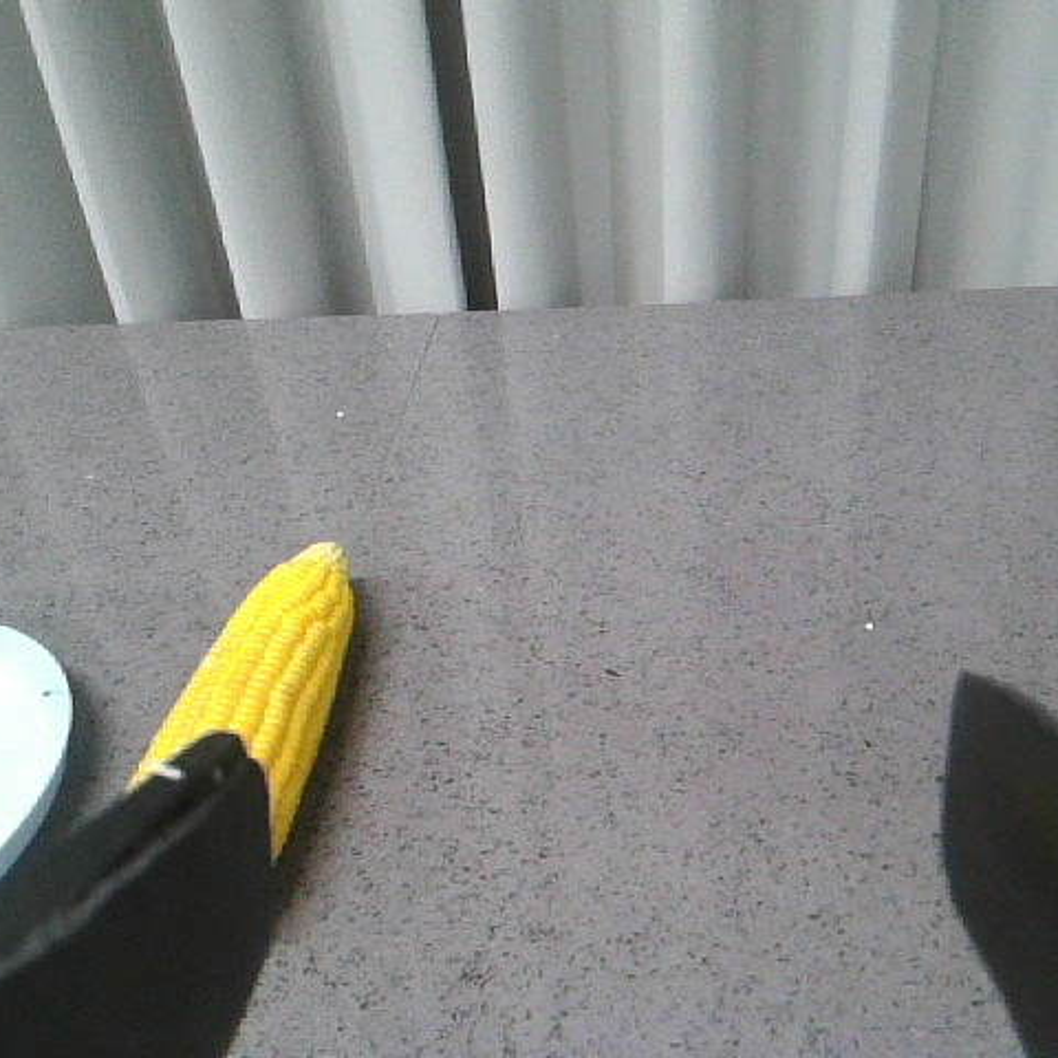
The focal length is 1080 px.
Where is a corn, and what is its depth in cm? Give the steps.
Position in the image: (263, 684)
Opposite edges: (209, 651), (327, 710)
Size in the image = √((327 - 209)² + (710 - 651)²) = 132 px
Actual size ≈ 4.7 cm
Distance from the camera = focal length · actual size / size in the image = 1080 · 4.7 / 132 = 38.5 cm
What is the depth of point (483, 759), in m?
0.395
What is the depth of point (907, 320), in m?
0.689
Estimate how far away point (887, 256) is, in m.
0.713
